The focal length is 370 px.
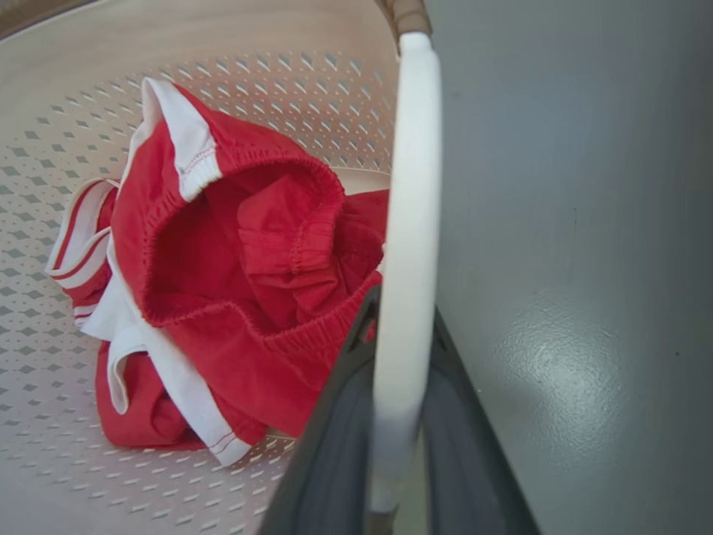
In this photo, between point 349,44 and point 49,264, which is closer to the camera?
point 349,44

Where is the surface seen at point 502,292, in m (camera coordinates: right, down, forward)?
(0.086, 0.015, 0.208)

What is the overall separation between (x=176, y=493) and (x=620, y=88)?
33.1 cm

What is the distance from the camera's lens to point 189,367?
0.637 ft

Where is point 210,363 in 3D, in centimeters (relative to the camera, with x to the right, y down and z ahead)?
(-7.0, 4.6, 17.9)

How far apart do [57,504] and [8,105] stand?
205 millimetres

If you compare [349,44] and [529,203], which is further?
[529,203]

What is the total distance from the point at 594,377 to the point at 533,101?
6.72 inches

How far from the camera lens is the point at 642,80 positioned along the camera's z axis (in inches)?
7.92

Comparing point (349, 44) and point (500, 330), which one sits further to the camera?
point (500, 330)

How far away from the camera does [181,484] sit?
7.26 inches

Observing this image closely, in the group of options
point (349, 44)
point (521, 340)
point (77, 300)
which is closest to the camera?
point (349, 44)

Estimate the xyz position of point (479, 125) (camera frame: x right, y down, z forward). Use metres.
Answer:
(0.080, -0.093, 0.232)

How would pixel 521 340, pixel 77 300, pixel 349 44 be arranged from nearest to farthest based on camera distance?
pixel 349 44
pixel 521 340
pixel 77 300

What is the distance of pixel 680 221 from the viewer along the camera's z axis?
0.595 ft

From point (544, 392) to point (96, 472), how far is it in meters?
0.240

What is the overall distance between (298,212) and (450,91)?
151 millimetres

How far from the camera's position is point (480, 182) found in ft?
0.735

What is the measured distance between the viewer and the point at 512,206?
215mm

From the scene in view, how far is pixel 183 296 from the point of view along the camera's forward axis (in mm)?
179

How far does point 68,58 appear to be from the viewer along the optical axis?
183mm

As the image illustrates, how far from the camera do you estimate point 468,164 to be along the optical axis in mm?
229

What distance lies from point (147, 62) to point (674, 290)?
0.297m
